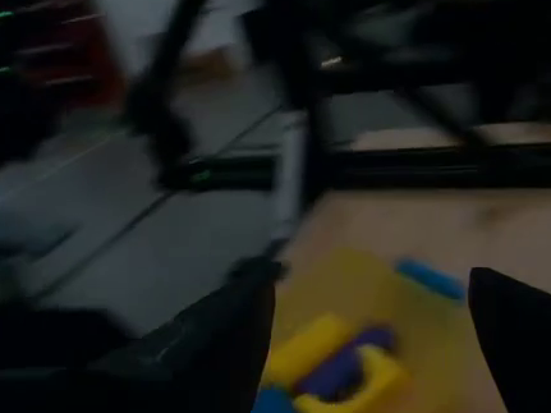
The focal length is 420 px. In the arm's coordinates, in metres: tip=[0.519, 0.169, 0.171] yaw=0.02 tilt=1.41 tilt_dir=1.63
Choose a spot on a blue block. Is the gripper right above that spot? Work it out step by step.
Blue block: at (274, 411)
Going straight down, the gripper lands: below the picture
Offset right in the picture ≈ -0.081 m
Offset up in the picture ≈ 0.071 m
Picture right, in the arm's axes = (cos(yaw), sin(yaw)) = (cos(0.02), sin(0.02)) = (1.000, 0.020)
Picture up, in the arm's axes = (-sin(yaw), cos(yaw)) = (-0.020, 1.000)
Move = offset right * picture right + offset up * picture up = -0.081 * (1.000, 0.020) + 0.071 * (-0.020, 1.000) = (-0.082, 0.069) m
Target = tip + move = (0.519, 0.169) + (-0.082, 0.069) = (0.437, 0.238) m
Length of the move = sqrt((-0.082)^2 + 0.069^2) = 0.107 m
Lined up (within 0.02 m)? 0.107 >= 0.02, so no
